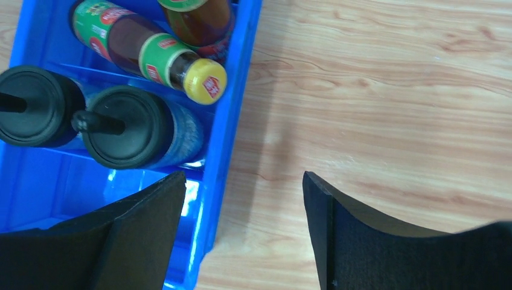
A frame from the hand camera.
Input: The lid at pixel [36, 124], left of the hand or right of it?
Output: It's left for the lid at pixel [36, 124].
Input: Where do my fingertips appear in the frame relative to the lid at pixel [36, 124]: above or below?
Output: The fingertips appear below the lid at pixel [36, 124] in the frame.
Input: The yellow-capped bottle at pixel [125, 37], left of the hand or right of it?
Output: It's left for the yellow-capped bottle at pixel [125, 37].
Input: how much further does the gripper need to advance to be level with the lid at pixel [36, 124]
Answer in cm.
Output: 5.0 centimeters from the fingertips.
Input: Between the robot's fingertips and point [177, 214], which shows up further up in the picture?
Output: In the picture, the robot's fingertips appear further up.
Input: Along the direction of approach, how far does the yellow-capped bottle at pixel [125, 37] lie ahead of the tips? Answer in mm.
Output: About 123 millimeters along the axis.
